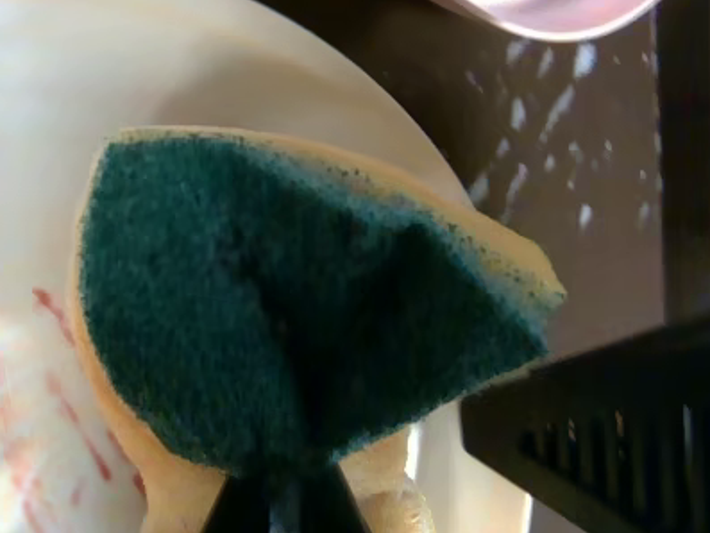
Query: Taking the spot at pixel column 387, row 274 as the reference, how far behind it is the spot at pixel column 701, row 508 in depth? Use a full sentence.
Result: The depth gap between the spot at pixel column 387, row 274 and the farther spot at pixel column 701, row 508 is 0.9 inches.
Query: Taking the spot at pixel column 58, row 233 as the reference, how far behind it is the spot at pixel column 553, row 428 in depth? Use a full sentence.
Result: The depth gap between the spot at pixel column 58, row 233 and the farther spot at pixel column 553, row 428 is 1.2 inches.
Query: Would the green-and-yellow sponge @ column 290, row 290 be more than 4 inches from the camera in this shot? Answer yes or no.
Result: No
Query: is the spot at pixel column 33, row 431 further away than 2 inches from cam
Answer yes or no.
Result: Yes
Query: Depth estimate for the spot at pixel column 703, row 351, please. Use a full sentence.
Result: The camera depth at the spot at pixel column 703, row 351 is 4.1 inches.
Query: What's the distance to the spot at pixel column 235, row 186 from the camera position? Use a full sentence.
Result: The distance from the camera to the spot at pixel column 235, row 186 is 3.4 inches.
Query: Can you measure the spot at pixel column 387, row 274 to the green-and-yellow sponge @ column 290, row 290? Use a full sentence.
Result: The distance of the spot at pixel column 387, row 274 from the green-and-yellow sponge @ column 290, row 290 is about 0.6 inches.
